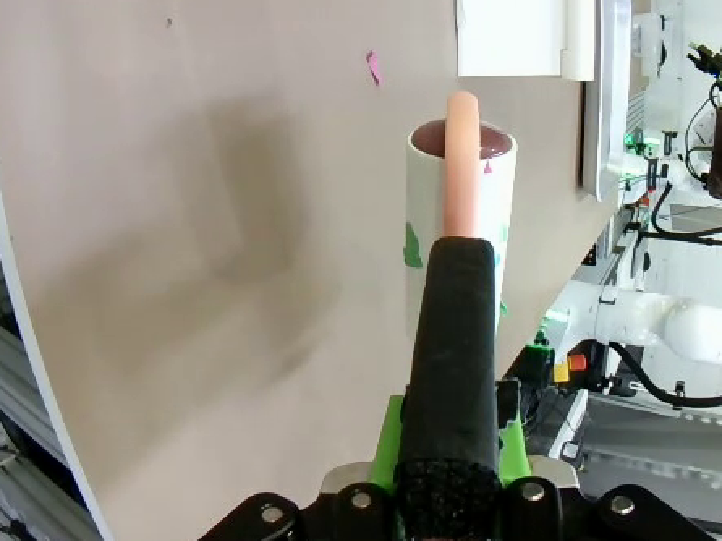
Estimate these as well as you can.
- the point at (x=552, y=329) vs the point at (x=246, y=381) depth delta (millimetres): 860
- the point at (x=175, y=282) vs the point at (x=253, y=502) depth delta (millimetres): 123
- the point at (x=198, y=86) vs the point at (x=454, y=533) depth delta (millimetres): 108
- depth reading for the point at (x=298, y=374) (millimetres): 312
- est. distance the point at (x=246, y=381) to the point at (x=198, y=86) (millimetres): 139
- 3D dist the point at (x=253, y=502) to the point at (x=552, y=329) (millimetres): 1110
